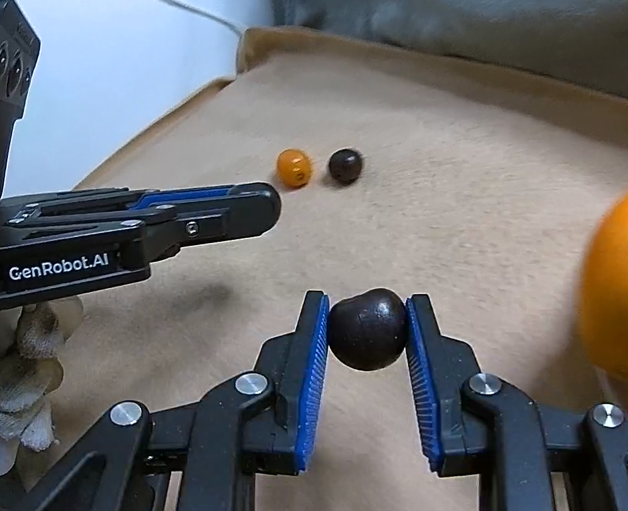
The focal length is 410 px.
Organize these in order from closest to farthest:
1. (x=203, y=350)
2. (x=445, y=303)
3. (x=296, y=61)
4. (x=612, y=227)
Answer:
(x=612, y=227) → (x=445, y=303) → (x=203, y=350) → (x=296, y=61)

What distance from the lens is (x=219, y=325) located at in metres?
0.228

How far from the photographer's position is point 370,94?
318 mm

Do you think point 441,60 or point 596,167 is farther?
point 441,60

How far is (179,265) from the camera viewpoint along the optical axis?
26.7 centimetres

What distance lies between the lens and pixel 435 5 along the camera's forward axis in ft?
0.841

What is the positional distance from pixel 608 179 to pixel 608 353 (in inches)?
5.66

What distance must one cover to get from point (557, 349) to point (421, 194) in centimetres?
12.2

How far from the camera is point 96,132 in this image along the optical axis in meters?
0.355

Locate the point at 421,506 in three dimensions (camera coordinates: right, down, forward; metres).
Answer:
(0.039, 0.103, 0.140)

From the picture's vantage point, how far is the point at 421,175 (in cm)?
24.8

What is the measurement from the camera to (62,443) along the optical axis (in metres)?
0.202

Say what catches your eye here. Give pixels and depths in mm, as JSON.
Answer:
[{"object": "dark round fruit", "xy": [346, 165], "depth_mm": 258}, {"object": "small orange fruit", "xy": [293, 169], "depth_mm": 270}]

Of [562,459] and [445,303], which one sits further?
[445,303]

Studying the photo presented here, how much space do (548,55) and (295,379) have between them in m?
0.259

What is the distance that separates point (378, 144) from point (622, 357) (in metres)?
0.218

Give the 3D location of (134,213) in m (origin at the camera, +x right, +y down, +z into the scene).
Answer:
(-0.065, -0.013, 0.139)

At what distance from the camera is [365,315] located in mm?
112
